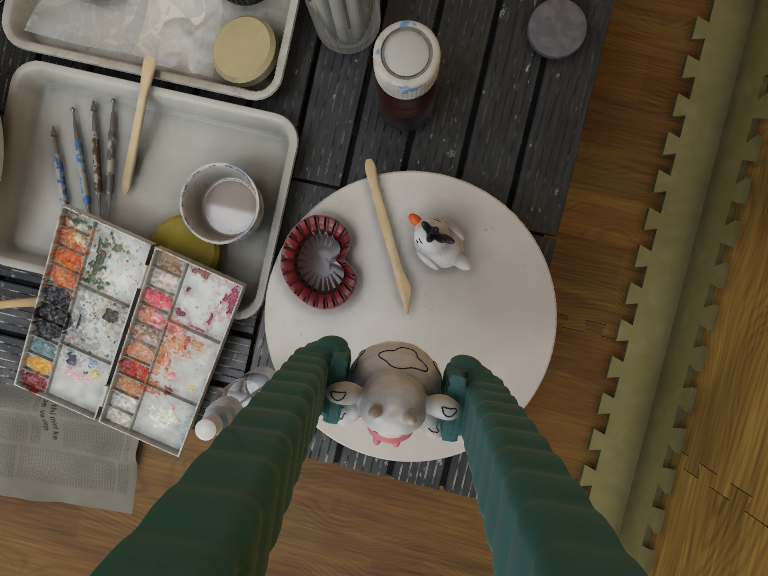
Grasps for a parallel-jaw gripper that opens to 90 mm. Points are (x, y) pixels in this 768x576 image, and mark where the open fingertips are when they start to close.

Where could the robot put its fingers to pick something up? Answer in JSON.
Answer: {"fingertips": [[271, 271], [364, 255]]}

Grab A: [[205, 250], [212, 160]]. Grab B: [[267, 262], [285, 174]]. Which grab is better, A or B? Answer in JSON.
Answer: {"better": "A", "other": "slips"}

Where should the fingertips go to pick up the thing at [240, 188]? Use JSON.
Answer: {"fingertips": [[220, 250], [250, 168]]}

